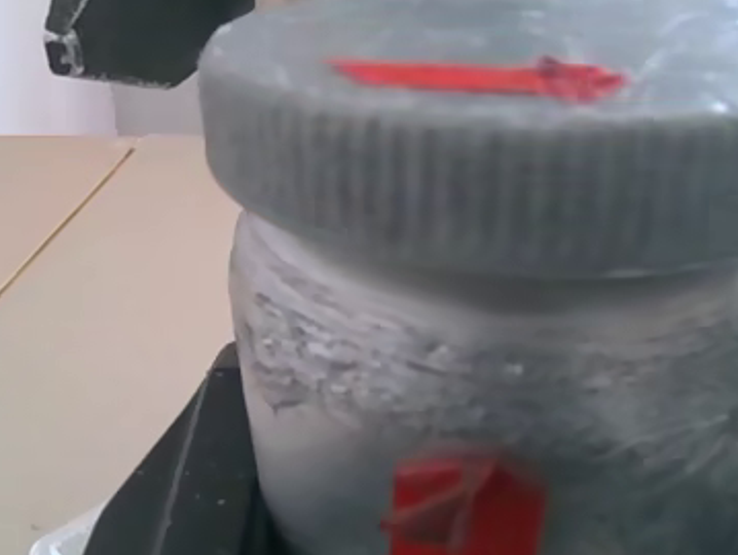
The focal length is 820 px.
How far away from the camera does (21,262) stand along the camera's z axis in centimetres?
48.8

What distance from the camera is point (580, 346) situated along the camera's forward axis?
5.5 cm

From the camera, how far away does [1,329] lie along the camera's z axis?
418 mm

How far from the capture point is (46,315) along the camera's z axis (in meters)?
0.432

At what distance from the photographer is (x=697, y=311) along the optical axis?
0.056 metres

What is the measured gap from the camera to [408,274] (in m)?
0.056

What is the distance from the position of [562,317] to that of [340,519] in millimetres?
22

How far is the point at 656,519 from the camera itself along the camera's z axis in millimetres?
57

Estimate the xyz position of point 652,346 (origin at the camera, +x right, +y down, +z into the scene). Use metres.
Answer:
(0.020, 0.005, 0.055)

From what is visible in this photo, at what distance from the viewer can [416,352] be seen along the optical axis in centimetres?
5.5

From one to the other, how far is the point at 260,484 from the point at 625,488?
1.12 inches

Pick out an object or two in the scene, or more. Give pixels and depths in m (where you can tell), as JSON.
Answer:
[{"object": "lid", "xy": [535, 109]}, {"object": "jar", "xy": [514, 420], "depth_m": 0.055}]

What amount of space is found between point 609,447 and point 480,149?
0.073 feet

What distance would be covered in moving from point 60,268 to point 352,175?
1.523 ft

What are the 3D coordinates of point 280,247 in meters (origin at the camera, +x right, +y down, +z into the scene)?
(-0.006, -0.002, 0.058)
